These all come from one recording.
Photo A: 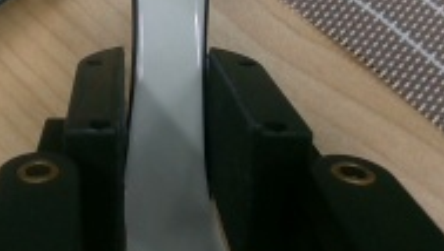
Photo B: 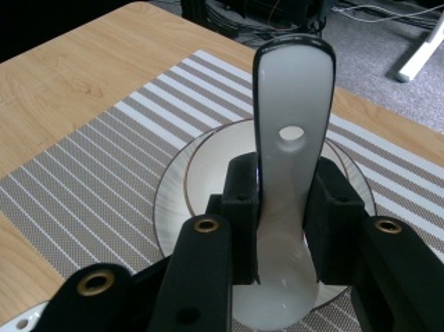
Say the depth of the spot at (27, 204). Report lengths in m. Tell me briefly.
About 0.296m.
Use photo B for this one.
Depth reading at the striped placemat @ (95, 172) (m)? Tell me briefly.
0.314m.
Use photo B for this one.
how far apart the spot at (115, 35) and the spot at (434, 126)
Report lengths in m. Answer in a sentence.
They're about 1.187m apart.
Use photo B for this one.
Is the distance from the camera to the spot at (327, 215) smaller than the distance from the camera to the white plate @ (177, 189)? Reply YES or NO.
YES
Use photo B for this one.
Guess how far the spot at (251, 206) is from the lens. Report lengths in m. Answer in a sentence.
It's roughly 0.074m from the lens.
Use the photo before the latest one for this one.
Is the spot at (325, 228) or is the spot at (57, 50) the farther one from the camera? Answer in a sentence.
The spot at (57, 50), it's more distant.
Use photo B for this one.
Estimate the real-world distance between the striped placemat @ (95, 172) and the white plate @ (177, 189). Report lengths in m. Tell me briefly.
About 0.099m apart.
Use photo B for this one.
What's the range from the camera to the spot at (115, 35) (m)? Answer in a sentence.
The depth is 0.467m.
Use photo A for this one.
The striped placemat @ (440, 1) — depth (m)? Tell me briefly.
Depth: 0.145m.
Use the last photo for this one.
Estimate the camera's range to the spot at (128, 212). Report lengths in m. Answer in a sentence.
The depth is 0.284m.
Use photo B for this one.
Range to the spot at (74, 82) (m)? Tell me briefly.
Estimated at 0.403m.
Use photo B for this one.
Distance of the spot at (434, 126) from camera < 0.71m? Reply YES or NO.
NO
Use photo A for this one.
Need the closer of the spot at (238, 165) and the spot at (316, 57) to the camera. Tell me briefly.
Going with the spot at (238, 165).
